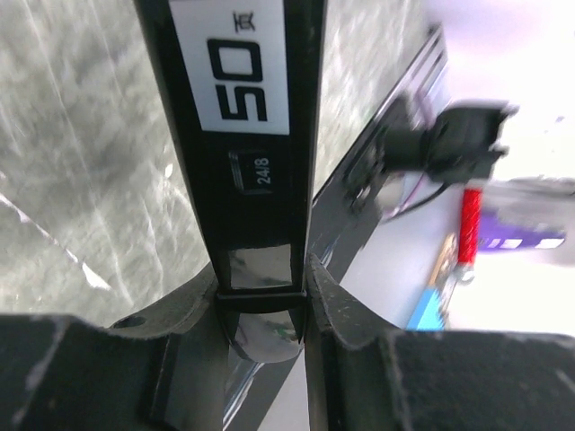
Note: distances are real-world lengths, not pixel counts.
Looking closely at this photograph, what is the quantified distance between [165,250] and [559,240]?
2.823ft

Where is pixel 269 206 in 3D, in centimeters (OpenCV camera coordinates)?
(-0.4, -0.3, 7.9)

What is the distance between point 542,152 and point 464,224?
0.495 meters

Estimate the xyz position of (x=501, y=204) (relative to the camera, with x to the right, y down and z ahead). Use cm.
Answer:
(52.0, -3.3, 84.2)

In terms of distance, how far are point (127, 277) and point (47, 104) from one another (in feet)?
0.379

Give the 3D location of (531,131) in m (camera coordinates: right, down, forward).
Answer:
(0.252, -0.089, 0.357)

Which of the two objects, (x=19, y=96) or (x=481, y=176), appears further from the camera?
(x=481, y=176)

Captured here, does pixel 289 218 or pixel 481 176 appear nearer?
pixel 289 218

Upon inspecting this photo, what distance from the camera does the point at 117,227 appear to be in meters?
0.230

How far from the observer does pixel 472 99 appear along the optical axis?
66.9 cm

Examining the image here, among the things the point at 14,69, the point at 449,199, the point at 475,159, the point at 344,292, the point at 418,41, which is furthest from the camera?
the point at 449,199

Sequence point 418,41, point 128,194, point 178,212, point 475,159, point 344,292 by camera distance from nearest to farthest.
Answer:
point 344,292 → point 128,194 → point 178,212 → point 475,159 → point 418,41

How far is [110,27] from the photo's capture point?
0.213m

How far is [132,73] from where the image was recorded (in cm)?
22.6

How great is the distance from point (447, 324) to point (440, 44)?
1.886 ft

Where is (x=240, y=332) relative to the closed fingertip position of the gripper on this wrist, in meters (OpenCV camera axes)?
(-0.009, 0.020, -0.036)

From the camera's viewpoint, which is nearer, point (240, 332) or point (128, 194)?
point (240, 332)

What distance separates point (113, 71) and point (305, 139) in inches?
7.96

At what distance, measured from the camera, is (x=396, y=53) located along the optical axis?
1.648 feet

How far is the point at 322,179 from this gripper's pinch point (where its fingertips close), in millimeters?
259

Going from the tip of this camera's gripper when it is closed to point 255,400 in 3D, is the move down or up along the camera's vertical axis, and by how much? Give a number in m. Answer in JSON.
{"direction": "down", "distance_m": 0.164}

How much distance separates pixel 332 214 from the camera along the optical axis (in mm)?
414

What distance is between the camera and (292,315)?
0.352ft

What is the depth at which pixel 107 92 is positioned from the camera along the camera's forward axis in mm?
216

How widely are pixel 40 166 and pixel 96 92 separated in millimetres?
55

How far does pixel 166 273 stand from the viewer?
261 millimetres

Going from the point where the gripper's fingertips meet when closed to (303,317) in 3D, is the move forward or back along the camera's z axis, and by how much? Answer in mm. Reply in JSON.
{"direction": "back", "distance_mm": 41}
